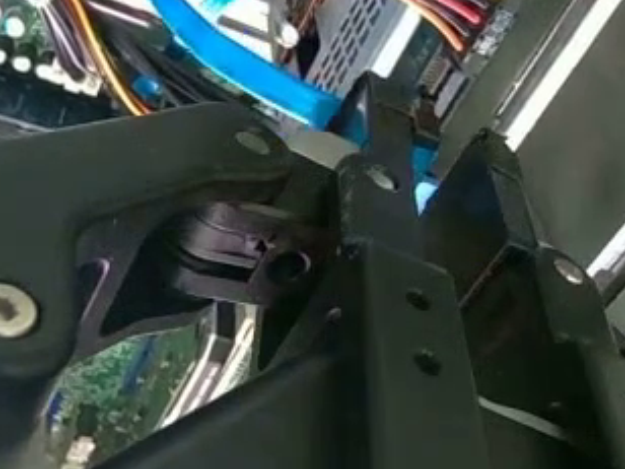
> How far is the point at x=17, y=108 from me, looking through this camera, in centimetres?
31.6
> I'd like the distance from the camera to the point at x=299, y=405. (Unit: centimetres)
8.0
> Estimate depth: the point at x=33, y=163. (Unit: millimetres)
88
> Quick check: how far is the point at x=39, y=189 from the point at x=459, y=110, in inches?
5.4
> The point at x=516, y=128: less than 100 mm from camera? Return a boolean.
False
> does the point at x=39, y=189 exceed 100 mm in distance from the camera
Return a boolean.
False
